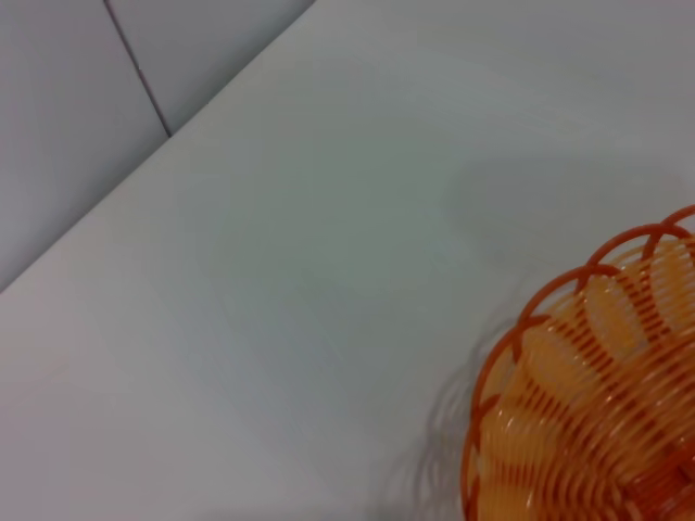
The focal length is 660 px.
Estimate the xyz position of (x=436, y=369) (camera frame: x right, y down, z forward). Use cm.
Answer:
(3.8, 4.2, 26.0)

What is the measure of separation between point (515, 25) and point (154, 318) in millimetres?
242

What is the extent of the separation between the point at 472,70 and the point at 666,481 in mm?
218

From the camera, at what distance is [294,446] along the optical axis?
250 mm

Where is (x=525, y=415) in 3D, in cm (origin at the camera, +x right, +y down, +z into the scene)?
(6.3, 5.2, 22.7)

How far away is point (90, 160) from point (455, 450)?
0.706 ft

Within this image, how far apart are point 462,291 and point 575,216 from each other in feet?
0.206

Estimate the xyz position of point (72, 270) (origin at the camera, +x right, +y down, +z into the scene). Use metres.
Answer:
(-0.122, 0.003, 0.305)

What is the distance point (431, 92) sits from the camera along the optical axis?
0.340 metres

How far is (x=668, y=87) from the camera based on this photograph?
324 mm

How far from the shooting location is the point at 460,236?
29.2 centimetres

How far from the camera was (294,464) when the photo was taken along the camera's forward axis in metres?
0.246

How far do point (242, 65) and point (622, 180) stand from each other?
0.212m

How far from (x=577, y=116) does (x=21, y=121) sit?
0.252 meters

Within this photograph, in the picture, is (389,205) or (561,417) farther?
(389,205)

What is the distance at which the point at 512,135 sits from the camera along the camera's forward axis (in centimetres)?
31.9

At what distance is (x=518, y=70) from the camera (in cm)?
34.1

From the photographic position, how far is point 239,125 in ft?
1.124

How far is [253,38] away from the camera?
1.229ft

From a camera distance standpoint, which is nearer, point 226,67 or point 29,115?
point 29,115
